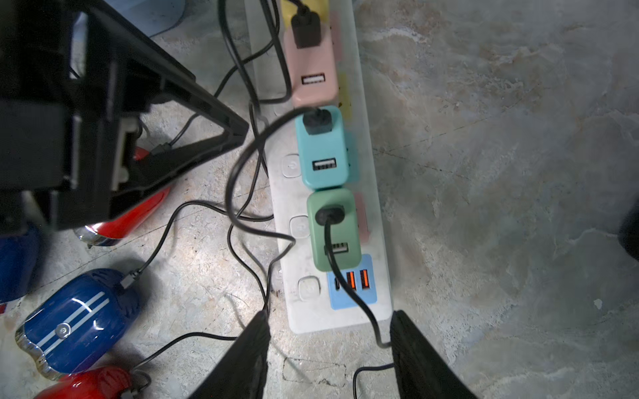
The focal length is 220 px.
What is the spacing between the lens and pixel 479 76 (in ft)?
0.66

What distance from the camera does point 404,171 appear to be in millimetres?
197

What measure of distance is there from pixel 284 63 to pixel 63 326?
22.9 cm

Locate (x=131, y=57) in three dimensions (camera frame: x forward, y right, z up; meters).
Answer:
(0.071, -0.061, 0.041)

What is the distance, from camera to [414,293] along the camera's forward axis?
0.20m

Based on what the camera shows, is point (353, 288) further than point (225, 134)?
Yes

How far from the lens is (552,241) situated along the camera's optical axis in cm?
20.0

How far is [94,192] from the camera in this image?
0.08m

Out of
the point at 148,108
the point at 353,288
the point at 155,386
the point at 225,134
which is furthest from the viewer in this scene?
the point at 155,386

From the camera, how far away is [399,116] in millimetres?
198

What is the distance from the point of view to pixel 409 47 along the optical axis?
0.651ft

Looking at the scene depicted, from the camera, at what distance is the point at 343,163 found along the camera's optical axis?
4.78 inches

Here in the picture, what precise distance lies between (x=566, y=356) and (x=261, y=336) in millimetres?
277

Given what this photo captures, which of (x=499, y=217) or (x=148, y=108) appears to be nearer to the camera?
(x=148, y=108)

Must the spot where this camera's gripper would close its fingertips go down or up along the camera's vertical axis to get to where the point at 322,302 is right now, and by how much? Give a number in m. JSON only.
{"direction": "down", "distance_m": 0.022}

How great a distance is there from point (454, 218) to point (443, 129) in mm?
75

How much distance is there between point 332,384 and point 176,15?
0.32 meters

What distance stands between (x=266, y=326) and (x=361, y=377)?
0.484 feet

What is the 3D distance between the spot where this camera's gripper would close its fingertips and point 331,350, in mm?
123

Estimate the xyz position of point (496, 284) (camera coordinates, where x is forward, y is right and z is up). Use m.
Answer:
(0.198, 0.151, -0.073)

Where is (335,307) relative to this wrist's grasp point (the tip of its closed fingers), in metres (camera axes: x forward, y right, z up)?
(0.069, 0.007, -0.025)

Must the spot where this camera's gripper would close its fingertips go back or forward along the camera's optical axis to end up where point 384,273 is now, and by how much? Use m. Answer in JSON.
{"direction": "forward", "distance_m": 0.071}

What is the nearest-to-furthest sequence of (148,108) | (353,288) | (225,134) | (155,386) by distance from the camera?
(148,108) → (225,134) → (353,288) → (155,386)

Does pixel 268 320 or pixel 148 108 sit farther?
pixel 268 320

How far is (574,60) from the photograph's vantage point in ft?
0.66

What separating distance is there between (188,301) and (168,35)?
0.21m

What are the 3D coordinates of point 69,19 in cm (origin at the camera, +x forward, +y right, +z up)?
(6.6, -7.6, 4.9)
